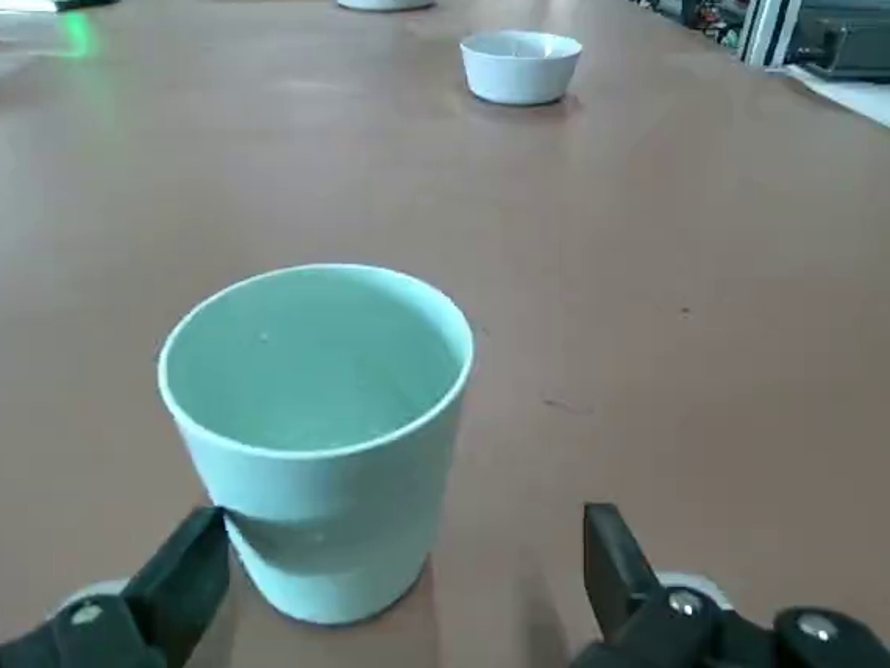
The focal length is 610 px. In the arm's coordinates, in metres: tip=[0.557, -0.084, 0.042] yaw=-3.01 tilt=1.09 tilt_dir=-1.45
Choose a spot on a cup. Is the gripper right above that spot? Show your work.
Cup: pixel (317, 434)
Spot straight below the gripper: (412, 553)
Gap right in the picture ≈ -0.033 m
Gap up in the picture ≈ 0.041 m
Picture right, in the arm's axes = (cos(yaw), sin(yaw)) = (cos(-3.01), sin(-3.01)) = (-0.991, -0.131)
Picture up, in the arm's axes = (-sin(yaw), cos(yaw)) = (0.131, -0.991)
Move = gap right · picture right + gap up · picture up = -0.033 · (-0.991, -0.131) + 0.041 · (0.131, -0.991) = (0.038, -0.036) m
Target = tip + move = (0.557, -0.084) + (0.038, -0.036) = (0.595, -0.120) m
Distance to move = √(0.038² + (-0.036)²) = 0.052 m
Lined up (within 0.02 m)? 0.052 ≥ 0.02, so no
